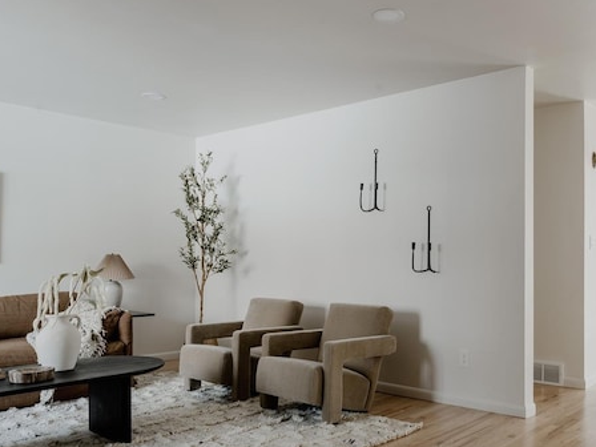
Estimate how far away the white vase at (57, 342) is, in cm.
332.8
